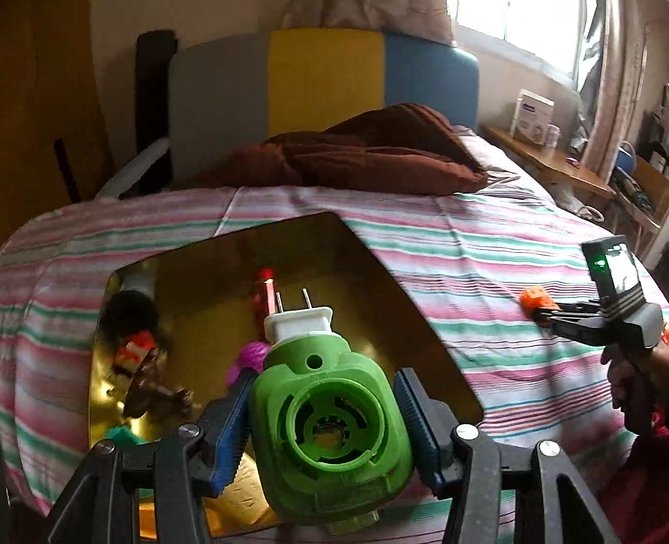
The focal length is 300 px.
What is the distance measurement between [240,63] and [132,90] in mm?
636

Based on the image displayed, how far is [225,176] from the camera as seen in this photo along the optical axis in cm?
51.7

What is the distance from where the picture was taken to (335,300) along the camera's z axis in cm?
32.0

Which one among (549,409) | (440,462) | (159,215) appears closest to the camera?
(440,462)

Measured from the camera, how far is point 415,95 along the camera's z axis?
88.0 cm

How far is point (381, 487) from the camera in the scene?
2.87 inches

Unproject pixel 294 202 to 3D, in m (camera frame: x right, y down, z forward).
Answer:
(-0.065, -0.114, 0.477)

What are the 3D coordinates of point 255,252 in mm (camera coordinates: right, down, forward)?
(-93, -24, 345)

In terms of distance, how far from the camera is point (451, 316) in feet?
1.037

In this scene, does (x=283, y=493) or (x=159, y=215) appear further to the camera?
(x=159, y=215)

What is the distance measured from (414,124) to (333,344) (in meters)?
0.636

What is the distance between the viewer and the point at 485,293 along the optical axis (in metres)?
0.348

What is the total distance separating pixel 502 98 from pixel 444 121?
936 millimetres

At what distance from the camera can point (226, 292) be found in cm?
32.2

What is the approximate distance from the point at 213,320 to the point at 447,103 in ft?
3.417

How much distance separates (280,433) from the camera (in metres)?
0.081

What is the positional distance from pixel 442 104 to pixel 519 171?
36.1 cm

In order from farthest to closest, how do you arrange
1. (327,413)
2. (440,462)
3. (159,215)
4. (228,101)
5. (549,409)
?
(228,101) > (159,215) > (549,409) > (327,413) > (440,462)

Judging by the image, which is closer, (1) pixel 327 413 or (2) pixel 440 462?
(2) pixel 440 462

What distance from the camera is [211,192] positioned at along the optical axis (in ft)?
1.650

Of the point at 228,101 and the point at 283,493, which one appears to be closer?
the point at 283,493

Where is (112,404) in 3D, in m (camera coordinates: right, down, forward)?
(-0.193, 0.111, 0.187)

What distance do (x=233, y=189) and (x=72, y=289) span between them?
329mm
